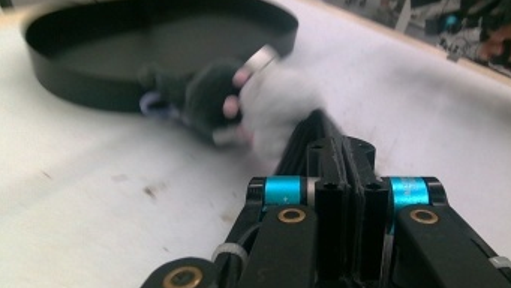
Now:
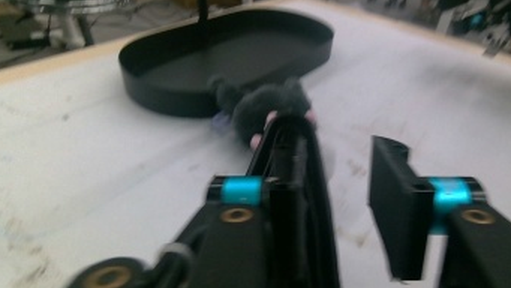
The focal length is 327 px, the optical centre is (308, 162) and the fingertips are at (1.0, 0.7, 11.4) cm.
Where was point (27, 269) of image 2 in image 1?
out of view
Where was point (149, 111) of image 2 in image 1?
[63, 102]
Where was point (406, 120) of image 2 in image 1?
[377, 125]
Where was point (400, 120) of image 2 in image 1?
[371, 125]
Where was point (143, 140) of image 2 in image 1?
[52, 138]
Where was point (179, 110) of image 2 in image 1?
[104, 101]
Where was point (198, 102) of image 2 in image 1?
[130, 93]
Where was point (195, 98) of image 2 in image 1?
[127, 87]
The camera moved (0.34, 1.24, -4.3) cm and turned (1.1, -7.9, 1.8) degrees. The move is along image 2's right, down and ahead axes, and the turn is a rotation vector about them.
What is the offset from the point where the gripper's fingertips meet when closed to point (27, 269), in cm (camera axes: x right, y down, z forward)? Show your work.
Match in image 1: out of view, so can't triangulate
Depth by eye ≈ 18.1 cm
Right of the camera ≈ -15.8 cm
Down from the camera ≈ 6.0 cm
Offset = (right, down, depth) − fingertips = (-15.8, 6.0, 18.1) − (1.0, 0.7, 11.4) = (-16.8, 5.3, 6.7) cm
Between the fingers? no
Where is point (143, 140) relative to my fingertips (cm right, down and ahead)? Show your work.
Match in image 1: (52, 138)
Lens distortion: small
With the camera's turn undone = (52, 138) rotated by (-1.1, 7.9, -1.8) degrees = (118, 153)
Parallax in x = 118 − 143 = -25 px
Pixels from centre = 118 − 308 = -190 px
Depth = (focal length × move right − pixels from centre × move ahead) ÷ parallax = (327 × 0.34 − (-190) × (-4.3)) ÷ (-25) = (111.18 − 817) ÷ (-25) = -705.82 ÷ (-25) = 28.2 cm
Right of the camera ≈ -14.4 cm
Down from the camera ≈ -1.9 cm
Offset = (right, down, depth) − fingertips = (-14.4, -1.9, 28.2) − (1.0, 0.7, 11.4) = (-15.4, -2.6, 16.8) cm
Between the fingers? no
